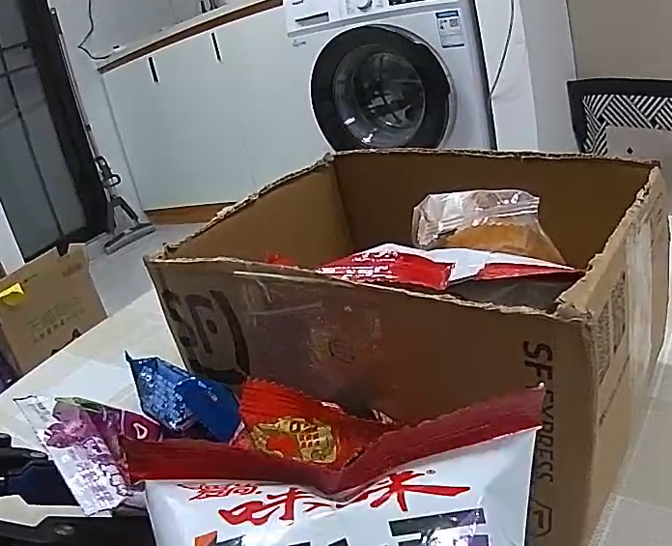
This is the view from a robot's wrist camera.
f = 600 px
How far is the box located at column 419, row 346 located from point column 646, row 129? Answer: About 257.6 centimeters
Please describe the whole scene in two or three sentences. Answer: An open brown carton containing packaged items stands on a light-coloured table, and white, red, blue and purple packets lie in front of it. Behind the table are a front-loading washing machine, white cabinets with dark handles and an upright stick-like cleaning appliance on the floor. Another carton is visible at the left, and part of a chair with a black-and-white patterned back appears at the right.
Could you estimate how far the box located at column 419, row 346 is from the camera? Answer: About 20.2 centimeters
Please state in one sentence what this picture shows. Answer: The picture shows an open cardboard box holding packaged food on a table, with several colourful snack packets in front of it and a washing machine in the background.
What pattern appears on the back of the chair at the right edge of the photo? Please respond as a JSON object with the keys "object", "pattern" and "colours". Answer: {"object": "chair back", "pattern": "geometric arrangement of angled stripes", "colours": ["black", "white"]}
